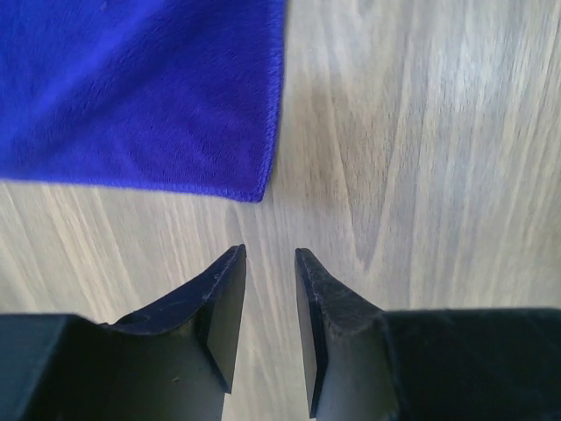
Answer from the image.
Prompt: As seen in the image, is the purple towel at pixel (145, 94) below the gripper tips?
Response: No.

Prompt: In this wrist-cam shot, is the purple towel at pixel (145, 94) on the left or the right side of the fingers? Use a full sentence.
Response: To grasp the purple towel at pixel (145, 94), the jaws have to slide left.

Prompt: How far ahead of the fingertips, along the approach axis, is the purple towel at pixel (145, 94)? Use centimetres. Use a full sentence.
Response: Projected onto the approach axis, the distance from the fingertips to the purple towel at pixel (145, 94) comes to 6.7 cm.

